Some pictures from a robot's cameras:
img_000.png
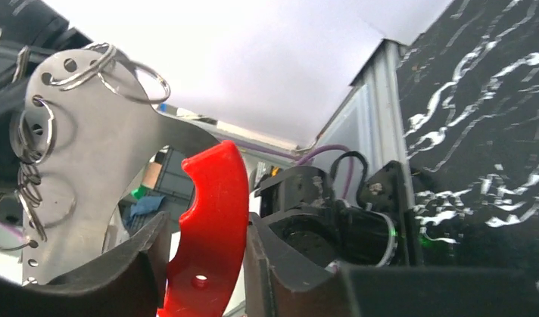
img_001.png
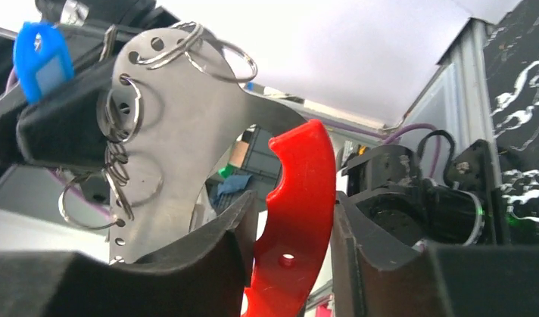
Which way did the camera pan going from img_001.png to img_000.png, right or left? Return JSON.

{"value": "right"}

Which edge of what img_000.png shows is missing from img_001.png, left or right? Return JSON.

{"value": "right"}

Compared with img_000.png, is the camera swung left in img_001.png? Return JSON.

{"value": "yes"}

